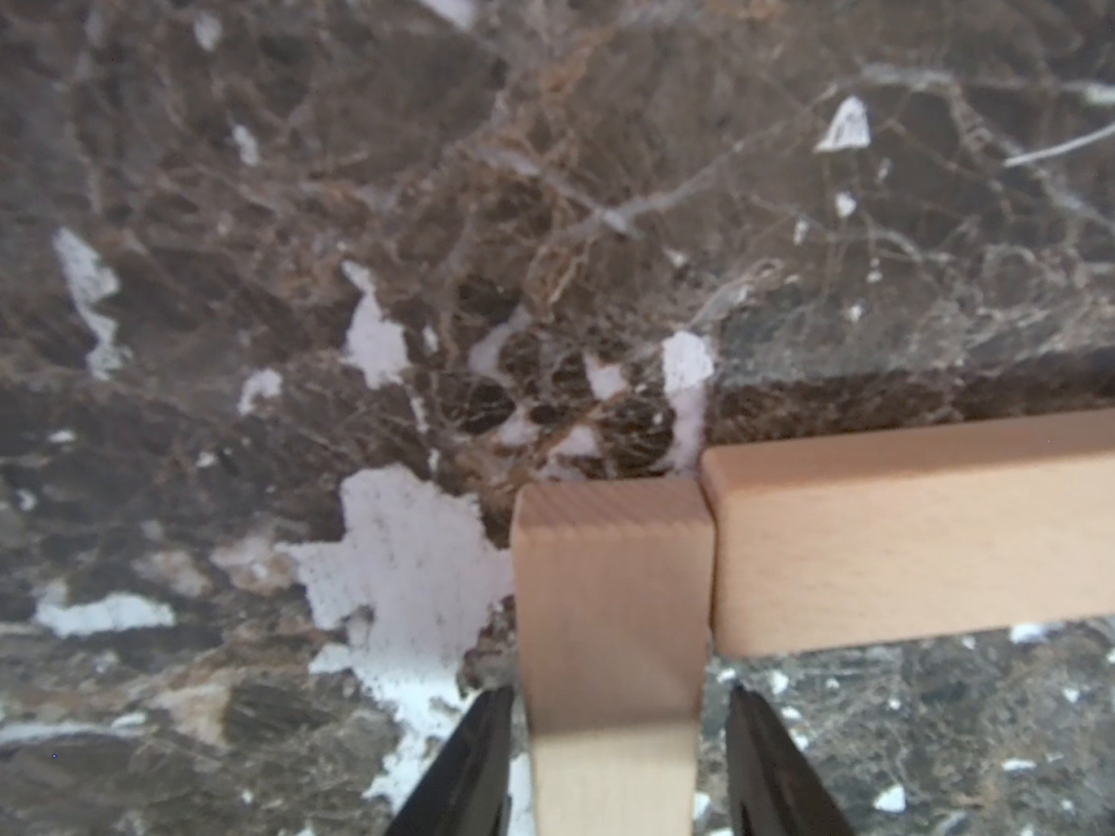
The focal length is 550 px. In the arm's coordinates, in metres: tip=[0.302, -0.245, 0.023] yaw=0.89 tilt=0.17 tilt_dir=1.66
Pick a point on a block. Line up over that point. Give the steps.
Block: pixel (989, 524)
Where the gripper would land: (621, 723)
Offset right in the image: about 0.056 m
Offset up in the image: about 0.037 m
Image right, in the arm's axes = (cos(yaw), sin(yaw)) = (cos(0.89), sin(0.89)) = (0.629, 0.777)
Image up, in the arm's axes = (-sin(yaw), cos(yaw)) = (-0.777, 0.629)
Move = offset right * image right + offset up * image up = 0.056 * (0.629, 0.777) + 0.037 * (-0.777, 0.629) = (0.006, 0.067) m
Goal = tip + move = (0.302, -0.245) + (0.006, 0.067) = (0.308, -0.178) m
Length of the move = sqrt(0.006^2 + 0.067^2) = 0.067 m
Lined up to begin with (within 0.02 m)? 0.067 >= 0.02, so no
